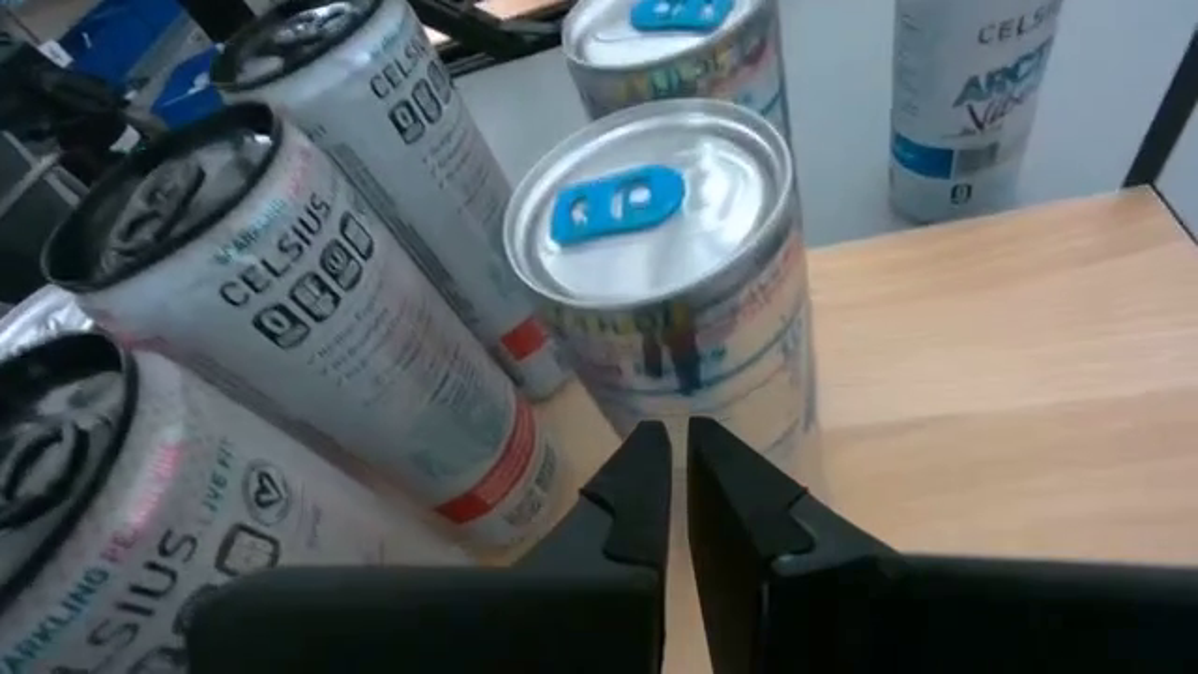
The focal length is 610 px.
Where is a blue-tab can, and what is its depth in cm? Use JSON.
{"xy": [667, 281], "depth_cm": 10.2}
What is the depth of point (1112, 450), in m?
0.177
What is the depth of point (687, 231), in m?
0.107
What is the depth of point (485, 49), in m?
0.524
